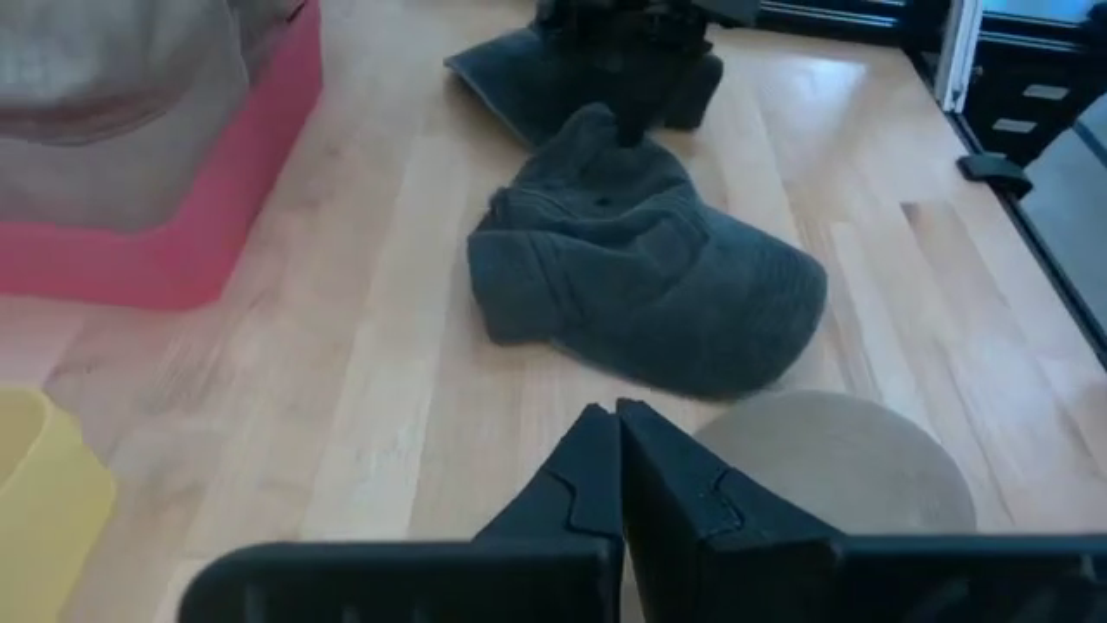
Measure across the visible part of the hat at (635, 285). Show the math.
Real size: about 18.5 cm
Edge pixels: (505, 189), (766, 383)
Size in pixels = sqrt((766 - 505)^2 + (383 - 189)^2) = 325 px
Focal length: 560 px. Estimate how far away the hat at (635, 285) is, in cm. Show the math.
Distance from the camera = focal length * real size / size in pixels = 560 * 18.5 / 325 = 31.9 cm
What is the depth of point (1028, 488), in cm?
30.4
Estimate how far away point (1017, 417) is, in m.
0.331
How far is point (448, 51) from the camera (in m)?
0.490
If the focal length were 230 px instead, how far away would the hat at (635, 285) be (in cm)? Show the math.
Distance from the camera = focal length * real size / size in pixels = 230 * 18.5 / 325 = 13.1 cm
